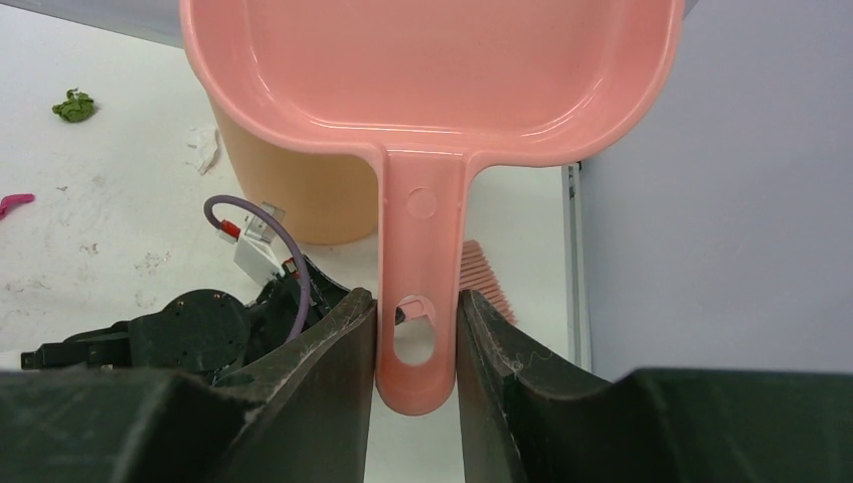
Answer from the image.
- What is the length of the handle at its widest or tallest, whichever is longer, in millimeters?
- I make the handle about 80 mm.
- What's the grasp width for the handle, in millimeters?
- I'd put it at 23 mm.
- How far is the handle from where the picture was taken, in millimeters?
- 126 mm from the camera.
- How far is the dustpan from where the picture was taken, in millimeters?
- 145 mm or so.
